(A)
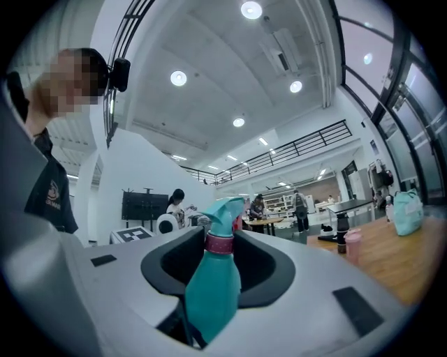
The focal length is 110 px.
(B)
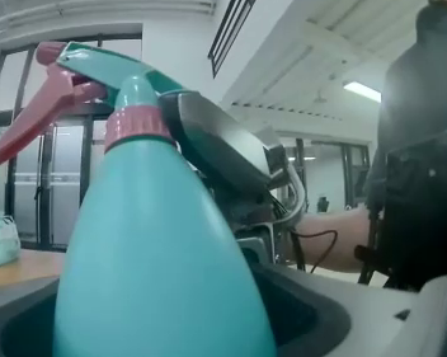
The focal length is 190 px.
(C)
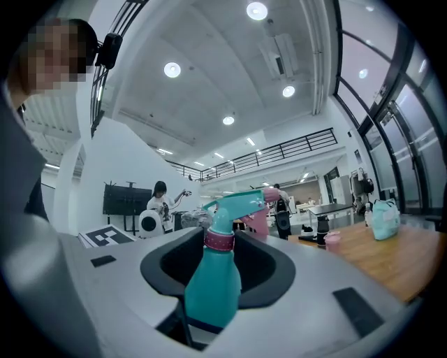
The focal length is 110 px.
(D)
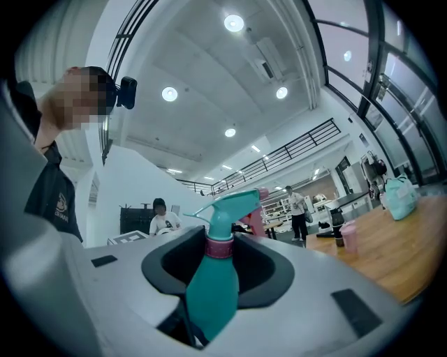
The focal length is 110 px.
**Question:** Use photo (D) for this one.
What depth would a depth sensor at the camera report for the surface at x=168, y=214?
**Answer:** roughly 1.57 meters

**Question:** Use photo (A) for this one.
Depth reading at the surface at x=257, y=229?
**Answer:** roughly 2.55 meters

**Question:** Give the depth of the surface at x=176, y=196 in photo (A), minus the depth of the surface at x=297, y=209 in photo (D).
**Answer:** -0.64 meters

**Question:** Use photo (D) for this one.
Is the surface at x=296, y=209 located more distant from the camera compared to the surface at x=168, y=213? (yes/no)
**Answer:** yes

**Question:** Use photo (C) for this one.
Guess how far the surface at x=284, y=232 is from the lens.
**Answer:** roughly 2.03 meters

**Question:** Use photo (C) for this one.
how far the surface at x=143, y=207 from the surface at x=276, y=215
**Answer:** roughly 3.00 meters

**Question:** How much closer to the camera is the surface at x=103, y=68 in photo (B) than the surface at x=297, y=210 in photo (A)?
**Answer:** 2.45 meters

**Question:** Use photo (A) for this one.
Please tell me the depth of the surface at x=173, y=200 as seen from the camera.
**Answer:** roughly 1.76 meters

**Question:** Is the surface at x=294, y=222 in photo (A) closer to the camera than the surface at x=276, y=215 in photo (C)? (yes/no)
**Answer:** no

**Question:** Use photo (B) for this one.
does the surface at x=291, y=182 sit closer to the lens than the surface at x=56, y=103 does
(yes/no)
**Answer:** no

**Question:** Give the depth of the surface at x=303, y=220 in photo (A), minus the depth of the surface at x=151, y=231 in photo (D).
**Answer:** 1.33 meters

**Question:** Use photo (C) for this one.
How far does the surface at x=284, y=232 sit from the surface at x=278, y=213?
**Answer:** roughly 0.48 meters

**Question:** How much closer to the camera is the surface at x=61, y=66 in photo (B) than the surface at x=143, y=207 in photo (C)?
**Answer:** 1.92 meters

